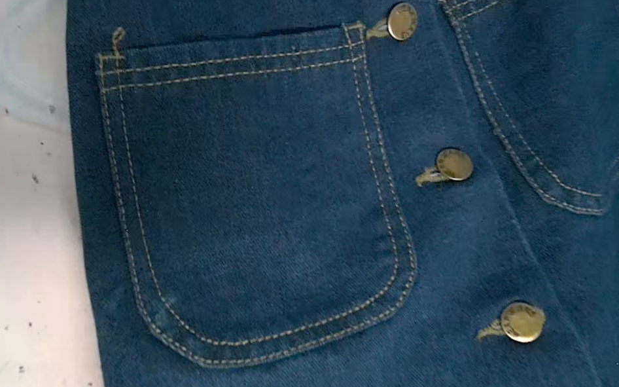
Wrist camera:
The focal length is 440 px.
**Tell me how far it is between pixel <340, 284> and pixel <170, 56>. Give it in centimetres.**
12.3

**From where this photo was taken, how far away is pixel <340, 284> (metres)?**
0.209

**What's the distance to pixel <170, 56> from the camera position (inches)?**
7.3

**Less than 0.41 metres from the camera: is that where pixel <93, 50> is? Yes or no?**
yes

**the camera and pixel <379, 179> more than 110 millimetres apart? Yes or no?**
yes

